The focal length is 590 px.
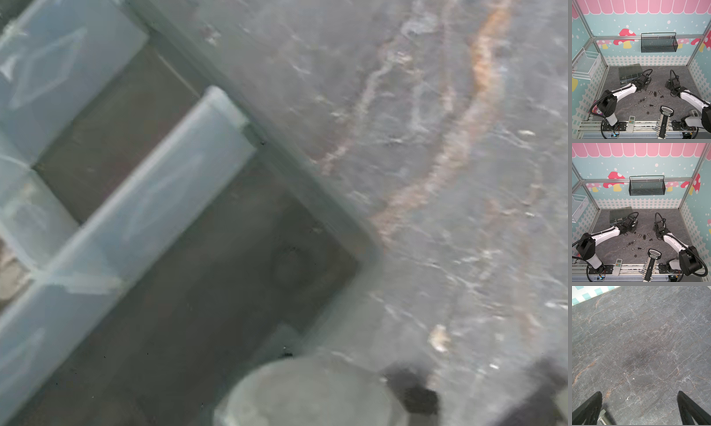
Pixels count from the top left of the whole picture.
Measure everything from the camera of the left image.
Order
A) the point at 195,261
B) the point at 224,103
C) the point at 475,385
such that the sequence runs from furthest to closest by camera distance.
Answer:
the point at 195,261 → the point at 475,385 → the point at 224,103

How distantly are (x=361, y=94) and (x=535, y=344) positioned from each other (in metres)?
0.102

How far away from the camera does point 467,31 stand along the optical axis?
0.710ft

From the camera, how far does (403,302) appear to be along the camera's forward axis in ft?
0.678

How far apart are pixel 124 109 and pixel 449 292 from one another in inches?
5.53

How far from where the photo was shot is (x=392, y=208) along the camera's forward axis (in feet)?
0.696

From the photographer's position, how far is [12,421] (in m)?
0.225

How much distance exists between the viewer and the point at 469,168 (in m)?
0.209

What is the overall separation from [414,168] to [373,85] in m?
0.034

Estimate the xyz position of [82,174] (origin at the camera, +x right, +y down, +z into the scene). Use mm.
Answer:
(-78, -14, 235)

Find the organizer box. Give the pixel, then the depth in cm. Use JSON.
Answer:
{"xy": [317, 231], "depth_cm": 21.3}

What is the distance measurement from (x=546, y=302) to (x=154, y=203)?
13.3 cm

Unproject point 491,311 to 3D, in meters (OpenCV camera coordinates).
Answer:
(0.071, 0.031, 0.201)

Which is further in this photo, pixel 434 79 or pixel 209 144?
pixel 434 79

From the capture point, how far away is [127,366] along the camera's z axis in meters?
0.220

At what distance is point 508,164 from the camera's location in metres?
0.206

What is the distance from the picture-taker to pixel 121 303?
0.731 ft

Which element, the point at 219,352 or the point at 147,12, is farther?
the point at 219,352
